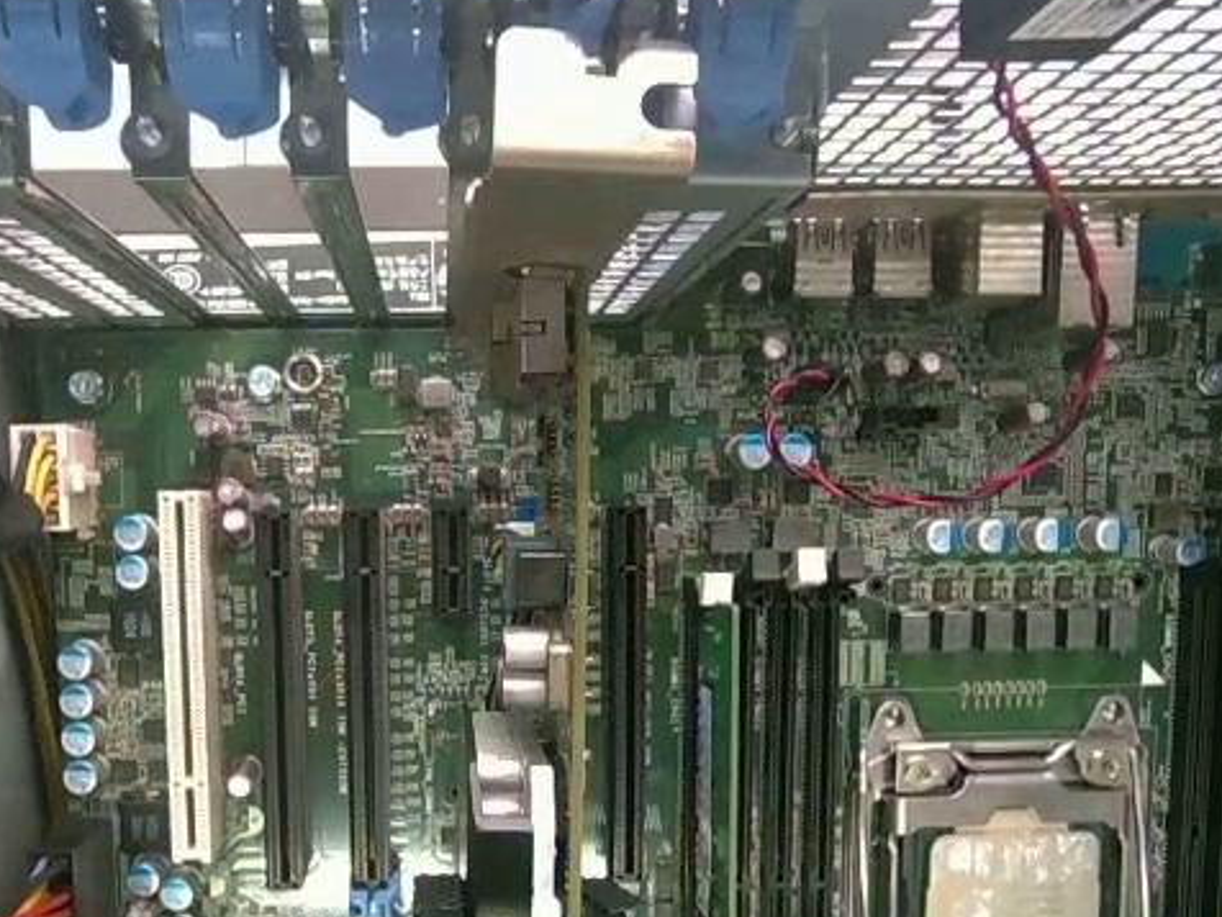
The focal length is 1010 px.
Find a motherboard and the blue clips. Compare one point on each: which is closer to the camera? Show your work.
Motherboard: pixel (861, 512), depth: about 24.3 cm
Blue clips: pixel (204, 52), depth: about 11.4 cm
Comparison: 11.4 < 24.3
Closer: blue clips
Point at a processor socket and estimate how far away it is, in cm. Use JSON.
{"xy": [1010, 900], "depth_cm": 24.6}
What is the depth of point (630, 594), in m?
0.241
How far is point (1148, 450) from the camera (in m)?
0.244
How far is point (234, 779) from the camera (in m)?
0.236
